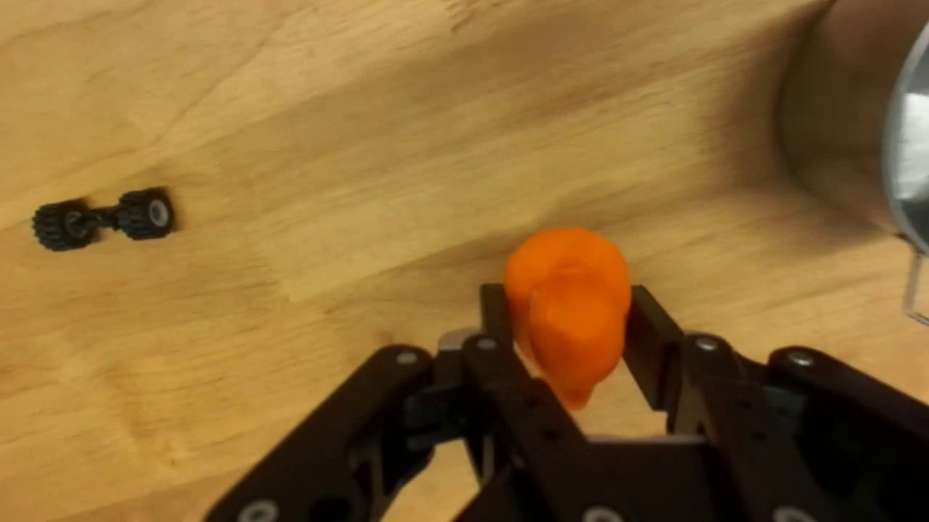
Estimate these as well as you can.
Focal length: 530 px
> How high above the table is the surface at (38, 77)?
approx. 0 millimetres
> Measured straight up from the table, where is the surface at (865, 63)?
approx. 54 millimetres
